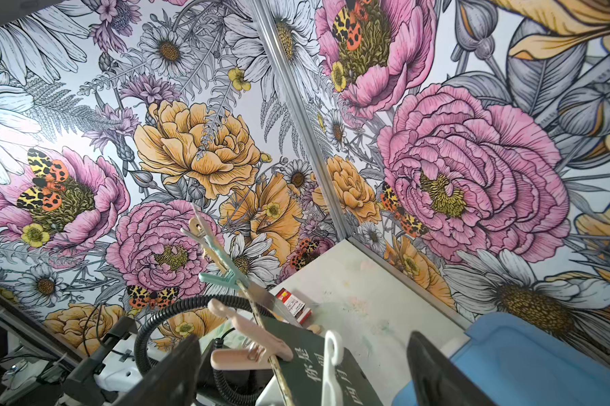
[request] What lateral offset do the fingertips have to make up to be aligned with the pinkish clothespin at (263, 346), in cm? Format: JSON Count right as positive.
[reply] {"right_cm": -2.9}
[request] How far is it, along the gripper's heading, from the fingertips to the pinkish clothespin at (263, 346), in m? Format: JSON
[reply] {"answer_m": 0.045}
